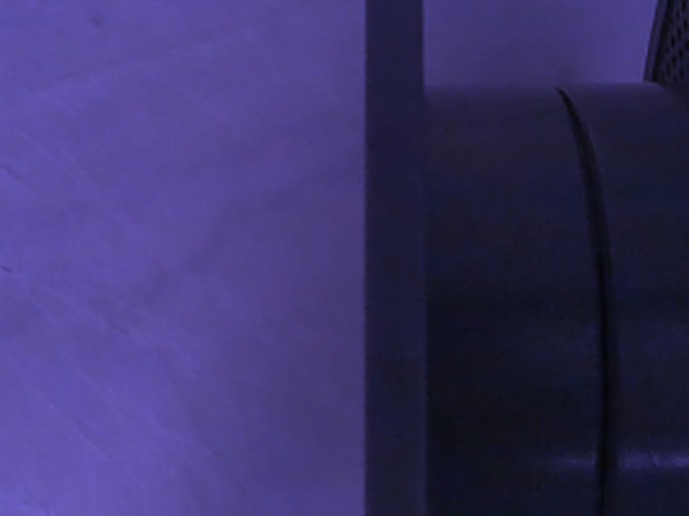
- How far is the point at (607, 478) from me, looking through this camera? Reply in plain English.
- 114 millimeters, roughly.
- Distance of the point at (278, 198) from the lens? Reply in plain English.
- About 253 millimeters from the camera.
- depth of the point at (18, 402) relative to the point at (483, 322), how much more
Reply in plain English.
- The point at (18, 402) is farther by 139 millimeters.
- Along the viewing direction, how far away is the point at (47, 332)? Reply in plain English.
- The camera is 253 millimeters from the point at (47, 332).
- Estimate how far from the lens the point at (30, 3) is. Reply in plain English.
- 250 millimeters from the camera.
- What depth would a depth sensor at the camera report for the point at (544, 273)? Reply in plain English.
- Depth: 116 millimeters.
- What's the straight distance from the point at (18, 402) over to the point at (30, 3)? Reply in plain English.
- Looks like 104 millimeters.
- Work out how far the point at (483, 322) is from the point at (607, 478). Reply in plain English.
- Somewhere around 24 millimeters.
